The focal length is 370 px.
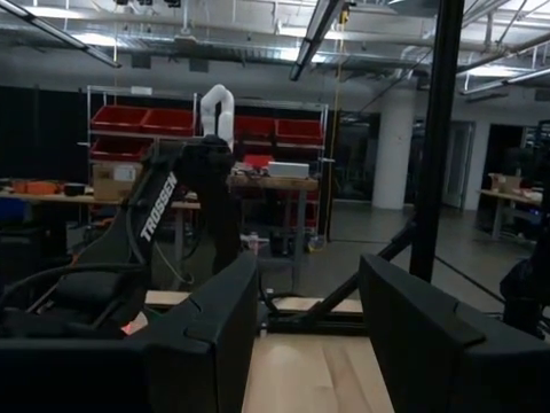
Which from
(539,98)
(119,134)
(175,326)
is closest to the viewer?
(175,326)

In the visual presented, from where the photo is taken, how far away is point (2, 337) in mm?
279

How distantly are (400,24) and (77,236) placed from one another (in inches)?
180.51

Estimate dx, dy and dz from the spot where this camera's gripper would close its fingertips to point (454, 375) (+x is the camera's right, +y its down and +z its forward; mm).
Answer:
(17, 8, -49)

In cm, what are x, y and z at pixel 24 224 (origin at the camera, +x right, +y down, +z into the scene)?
(-207.8, 14.8, 309.2)

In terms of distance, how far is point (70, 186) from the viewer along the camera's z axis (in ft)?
10.405

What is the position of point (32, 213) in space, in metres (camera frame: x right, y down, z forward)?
(-2.058, 0.064, 3.165)

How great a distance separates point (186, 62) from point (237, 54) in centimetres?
81.0

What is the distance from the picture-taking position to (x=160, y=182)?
0.454 meters

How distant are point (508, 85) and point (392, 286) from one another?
6.626 metres

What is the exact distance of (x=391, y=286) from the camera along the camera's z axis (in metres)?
0.083

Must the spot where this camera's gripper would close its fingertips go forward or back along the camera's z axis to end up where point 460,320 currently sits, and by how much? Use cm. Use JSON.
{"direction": "back", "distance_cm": 4.4}

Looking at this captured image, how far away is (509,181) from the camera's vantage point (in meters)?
5.387

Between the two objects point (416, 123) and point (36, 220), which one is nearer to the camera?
point (36, 220)

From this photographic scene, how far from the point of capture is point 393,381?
3.26 inches

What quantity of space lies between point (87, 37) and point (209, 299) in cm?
630.2

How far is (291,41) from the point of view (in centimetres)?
531.4

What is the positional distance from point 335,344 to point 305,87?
5466 millimetres

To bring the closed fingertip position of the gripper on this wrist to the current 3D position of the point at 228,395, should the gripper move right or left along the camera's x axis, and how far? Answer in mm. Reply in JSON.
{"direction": "left", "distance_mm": 21}

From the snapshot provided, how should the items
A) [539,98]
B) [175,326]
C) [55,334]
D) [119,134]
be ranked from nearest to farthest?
[175,326] → [55,334] → [119,134] → [539,98]

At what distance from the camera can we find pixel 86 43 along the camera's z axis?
5.341 metres

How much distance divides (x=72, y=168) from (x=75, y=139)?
36.6 cm

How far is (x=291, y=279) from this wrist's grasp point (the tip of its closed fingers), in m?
3.524

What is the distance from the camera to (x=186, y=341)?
59 mm

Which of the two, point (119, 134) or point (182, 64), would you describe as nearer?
point (119, 134)

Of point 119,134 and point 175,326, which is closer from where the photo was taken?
point 175,326

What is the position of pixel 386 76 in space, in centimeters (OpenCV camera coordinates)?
(172.0, -200.0, 567.6)
